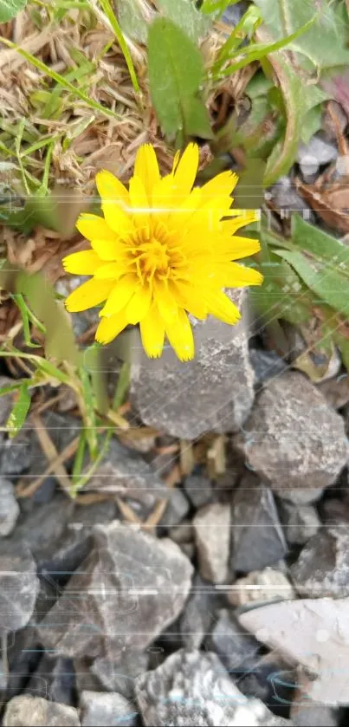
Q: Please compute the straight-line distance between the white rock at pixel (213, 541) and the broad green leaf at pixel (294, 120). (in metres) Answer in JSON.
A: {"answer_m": 0.07}
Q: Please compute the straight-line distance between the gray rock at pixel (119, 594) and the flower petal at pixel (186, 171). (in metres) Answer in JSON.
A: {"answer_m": 0.07}
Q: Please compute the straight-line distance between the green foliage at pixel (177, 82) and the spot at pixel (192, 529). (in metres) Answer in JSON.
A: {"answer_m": 0.07}
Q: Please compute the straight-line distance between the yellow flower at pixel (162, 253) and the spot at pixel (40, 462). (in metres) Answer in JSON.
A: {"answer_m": 0.05}
